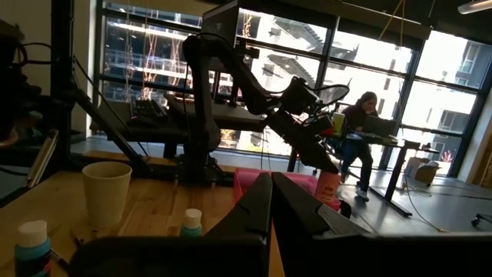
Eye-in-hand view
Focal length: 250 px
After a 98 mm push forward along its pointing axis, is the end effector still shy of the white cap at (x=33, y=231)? yes
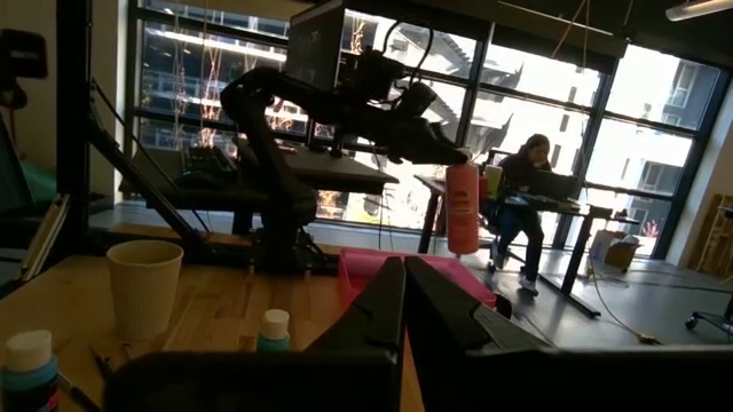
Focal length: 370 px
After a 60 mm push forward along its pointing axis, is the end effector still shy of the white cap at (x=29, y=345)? yes
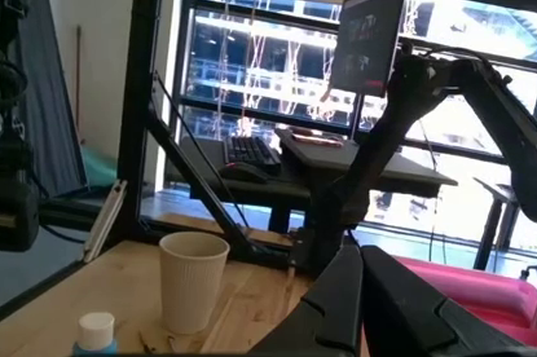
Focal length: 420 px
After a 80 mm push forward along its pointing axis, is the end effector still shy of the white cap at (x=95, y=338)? yes
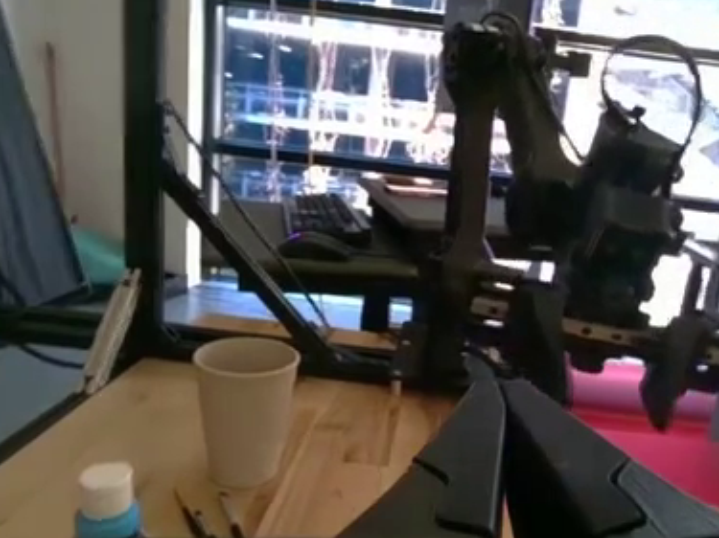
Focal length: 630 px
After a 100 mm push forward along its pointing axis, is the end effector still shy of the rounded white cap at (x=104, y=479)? yes
